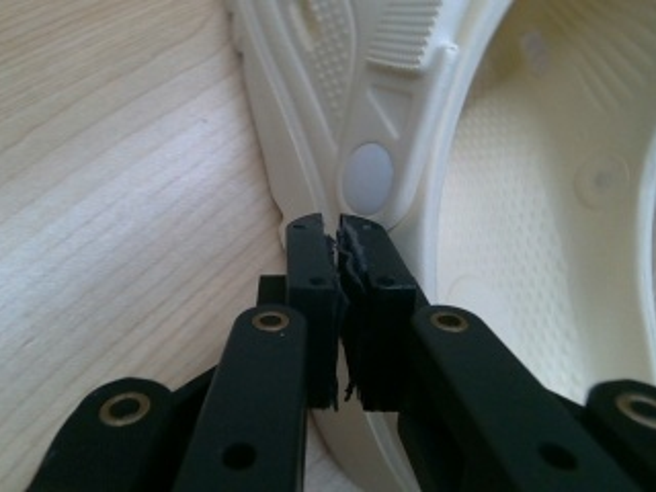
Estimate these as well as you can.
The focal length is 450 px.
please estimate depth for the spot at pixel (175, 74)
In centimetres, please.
14.4
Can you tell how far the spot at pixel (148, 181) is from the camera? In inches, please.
5.2
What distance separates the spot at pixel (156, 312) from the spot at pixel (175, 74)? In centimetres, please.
7.9
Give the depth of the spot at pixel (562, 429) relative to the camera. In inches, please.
2.1
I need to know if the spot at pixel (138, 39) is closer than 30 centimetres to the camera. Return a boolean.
True
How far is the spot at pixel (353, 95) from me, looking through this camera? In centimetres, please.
11.0
